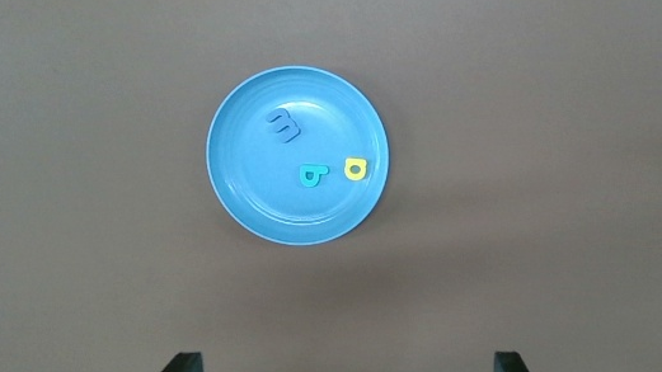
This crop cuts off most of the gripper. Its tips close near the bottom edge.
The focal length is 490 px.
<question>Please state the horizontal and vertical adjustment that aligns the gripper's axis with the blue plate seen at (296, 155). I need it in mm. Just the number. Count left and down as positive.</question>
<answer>[+86, -52]</answer>
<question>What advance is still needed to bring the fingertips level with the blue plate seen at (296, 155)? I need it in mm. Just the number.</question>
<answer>396</answer>
